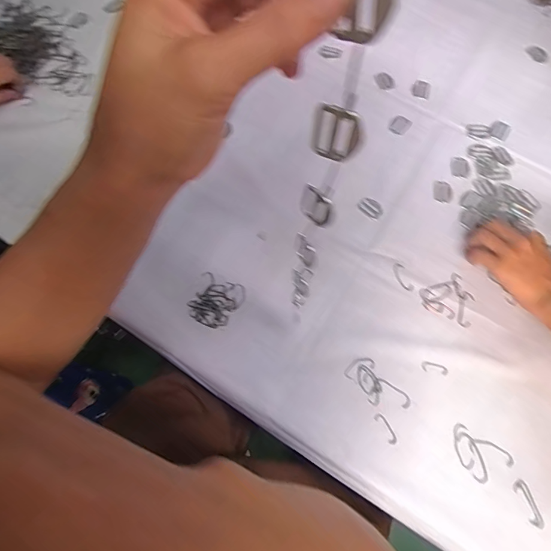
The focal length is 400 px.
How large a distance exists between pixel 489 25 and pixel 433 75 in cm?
14.7

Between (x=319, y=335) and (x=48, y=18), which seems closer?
(x=319, y=335)

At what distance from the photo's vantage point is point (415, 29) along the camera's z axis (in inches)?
25.04

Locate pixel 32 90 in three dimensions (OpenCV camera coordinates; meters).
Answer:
(-0.366, -0.278, 0.602)

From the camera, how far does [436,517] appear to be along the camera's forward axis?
1.459 ft

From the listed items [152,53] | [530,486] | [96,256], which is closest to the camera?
[152,53]

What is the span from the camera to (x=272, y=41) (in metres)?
0.14

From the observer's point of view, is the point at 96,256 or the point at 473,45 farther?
the point at 473,45

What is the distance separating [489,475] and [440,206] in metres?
0.34

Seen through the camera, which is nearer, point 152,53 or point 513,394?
point 152,53

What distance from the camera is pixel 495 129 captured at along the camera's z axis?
591 mm

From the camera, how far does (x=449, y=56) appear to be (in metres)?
0.63

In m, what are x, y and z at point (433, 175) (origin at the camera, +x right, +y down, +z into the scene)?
(0.224, -0.142, 0.568)

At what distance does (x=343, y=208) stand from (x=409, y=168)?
4.74 inches

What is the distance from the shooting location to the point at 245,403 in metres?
0.47

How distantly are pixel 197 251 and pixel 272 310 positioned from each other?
12.7cm

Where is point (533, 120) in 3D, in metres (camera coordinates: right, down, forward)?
(0.381, -0.229, 0.592)

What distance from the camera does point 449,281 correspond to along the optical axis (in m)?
0.52

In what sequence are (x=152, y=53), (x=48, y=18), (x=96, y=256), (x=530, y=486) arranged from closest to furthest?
(x=152, y=53) < (x=96, y=256) < (x=530, y=486) < (x=48, y=18)

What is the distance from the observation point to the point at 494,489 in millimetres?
447

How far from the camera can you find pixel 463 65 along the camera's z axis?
2.031 feet

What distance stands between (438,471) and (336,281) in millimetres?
247

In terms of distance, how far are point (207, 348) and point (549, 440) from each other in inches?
16.16
